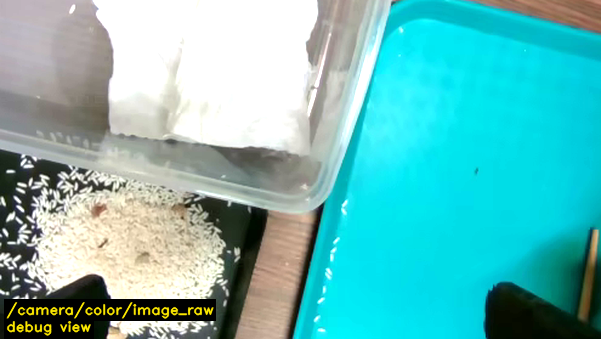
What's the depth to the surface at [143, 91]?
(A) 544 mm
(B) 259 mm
B
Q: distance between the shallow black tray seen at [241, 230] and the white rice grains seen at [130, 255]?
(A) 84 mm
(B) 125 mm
A
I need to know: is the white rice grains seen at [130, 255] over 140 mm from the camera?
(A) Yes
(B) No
A
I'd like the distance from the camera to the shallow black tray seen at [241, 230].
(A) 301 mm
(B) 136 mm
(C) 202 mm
A
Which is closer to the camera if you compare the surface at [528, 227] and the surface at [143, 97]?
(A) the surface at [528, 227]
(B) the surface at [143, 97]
B
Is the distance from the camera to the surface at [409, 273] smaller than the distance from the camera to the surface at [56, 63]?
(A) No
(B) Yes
A
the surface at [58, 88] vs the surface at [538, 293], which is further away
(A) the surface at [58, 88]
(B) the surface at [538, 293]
B
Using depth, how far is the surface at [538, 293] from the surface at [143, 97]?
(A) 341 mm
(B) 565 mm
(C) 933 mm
A
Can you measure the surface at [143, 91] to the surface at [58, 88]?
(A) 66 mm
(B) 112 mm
A
